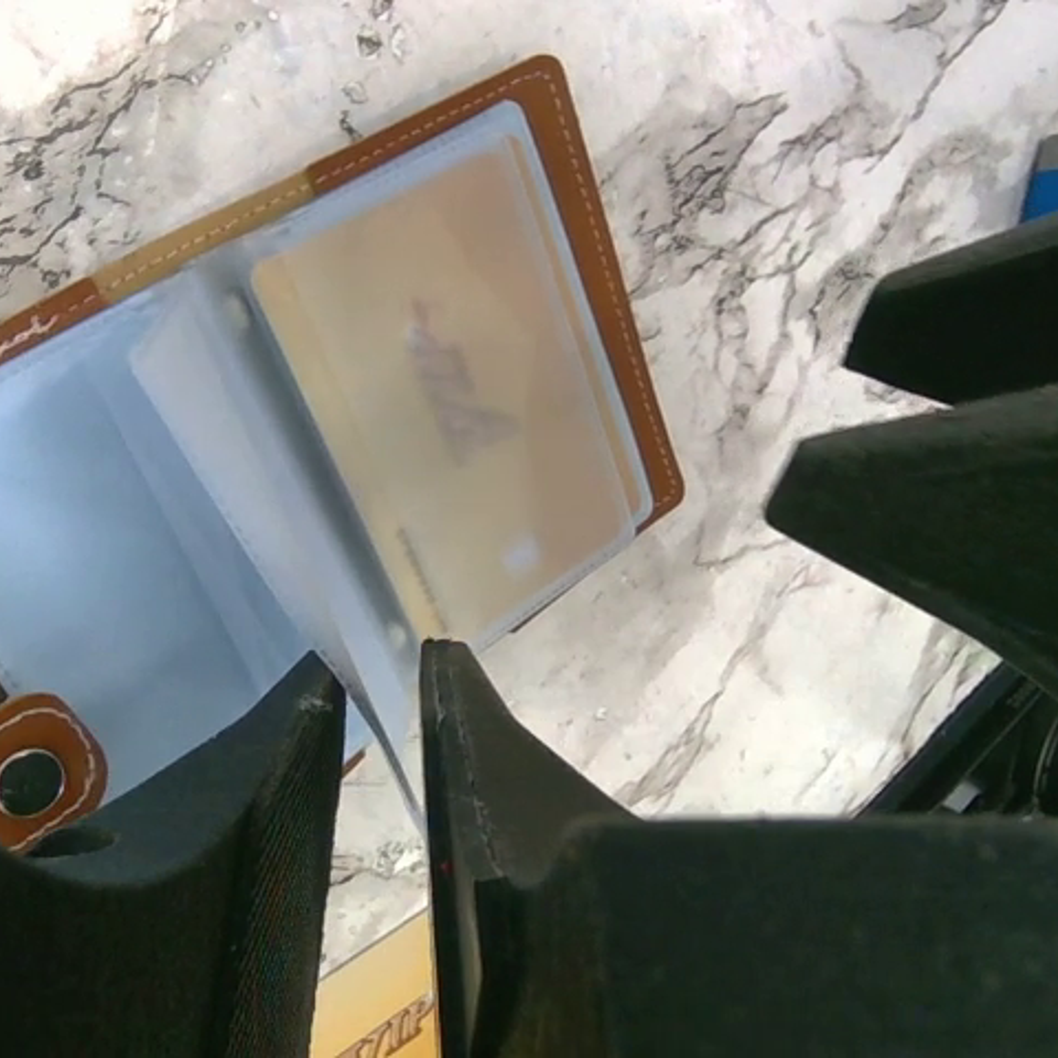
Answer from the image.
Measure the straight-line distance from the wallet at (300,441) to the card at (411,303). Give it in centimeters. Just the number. 3.3
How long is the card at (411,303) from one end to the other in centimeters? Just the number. 8.7
